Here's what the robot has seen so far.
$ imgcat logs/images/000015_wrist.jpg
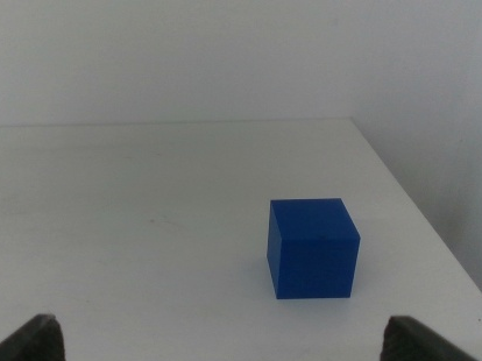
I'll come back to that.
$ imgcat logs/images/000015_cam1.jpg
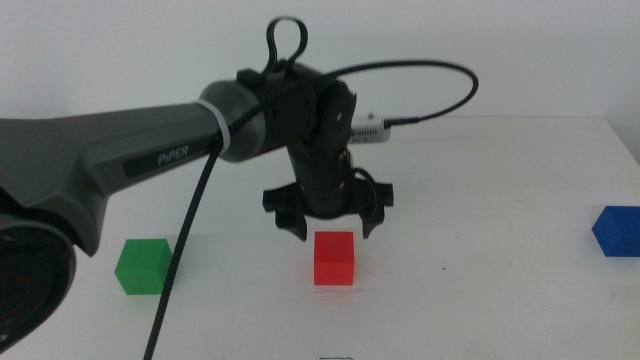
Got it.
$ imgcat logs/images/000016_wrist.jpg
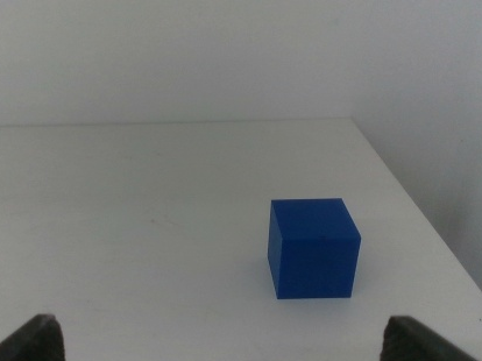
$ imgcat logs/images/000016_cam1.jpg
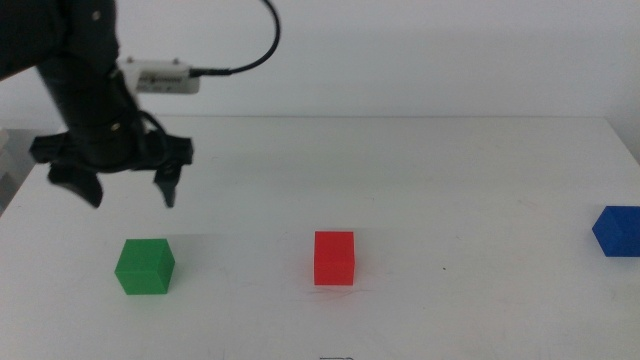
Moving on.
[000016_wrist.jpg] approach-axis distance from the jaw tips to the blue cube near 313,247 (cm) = 21.1
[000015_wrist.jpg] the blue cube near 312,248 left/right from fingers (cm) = 6.7 to the right
